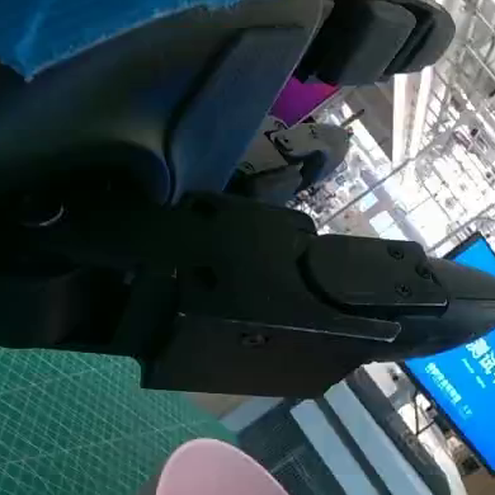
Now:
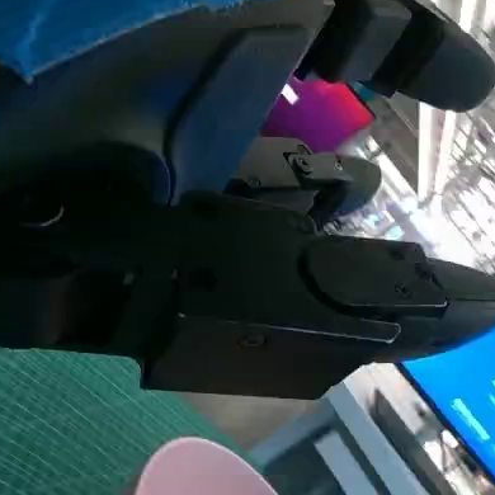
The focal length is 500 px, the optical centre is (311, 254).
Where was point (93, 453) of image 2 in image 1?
[52, 428]
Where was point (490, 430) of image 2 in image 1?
[462, 392]
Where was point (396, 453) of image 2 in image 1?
[370, 417]
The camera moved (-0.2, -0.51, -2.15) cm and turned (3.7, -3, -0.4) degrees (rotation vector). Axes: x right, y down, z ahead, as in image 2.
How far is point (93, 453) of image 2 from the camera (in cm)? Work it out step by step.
Same point in image 1: (52, 428)
Lens distortion: small
Without the rotation = (52, 428) rotated by (-3.7, 3, 0.4) degrees = (77, 458)
Parallax in x = 77 - 93 = -16 px
Pixels from centre = 77 - 311 = -234 px
Depth = (focal length * move right - pixels from centre * move ahead) / parallax = (500 * (-0.2) - (-234) * (-2.15)) / (-16) = (-100 - 503.1) / (-16) = -603.1 / (-16) = 37.7 cm
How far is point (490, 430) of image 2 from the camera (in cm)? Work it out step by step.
Same point in image 1: (462, 392)
Lens distortion: small
Without the rotation = (462, 392) rotated by (-3.7, 3, 0.4) degrees = (493, 431)
Parallax in x = 493 - 490 = 3 px, too small to triangulate
Estimated depth ~ 117.5 cm
